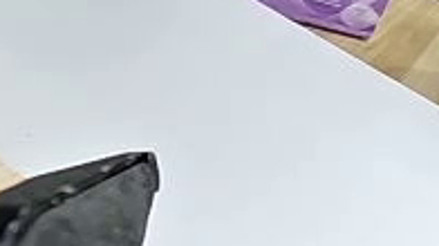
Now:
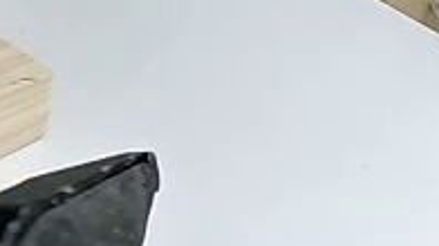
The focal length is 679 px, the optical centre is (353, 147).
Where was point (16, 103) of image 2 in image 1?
hidden
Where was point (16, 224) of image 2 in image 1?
on the gripper
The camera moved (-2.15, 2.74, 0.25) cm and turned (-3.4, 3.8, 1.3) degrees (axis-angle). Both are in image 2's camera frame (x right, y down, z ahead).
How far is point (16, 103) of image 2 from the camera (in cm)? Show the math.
In image 1: hidden, so can't triangulate
Estimated depth ≈ 20.5 cm
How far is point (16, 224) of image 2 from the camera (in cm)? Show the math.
In image 1: it moves with the camera, so can't triangulate
Estimated depth ≈ 6.7 cm
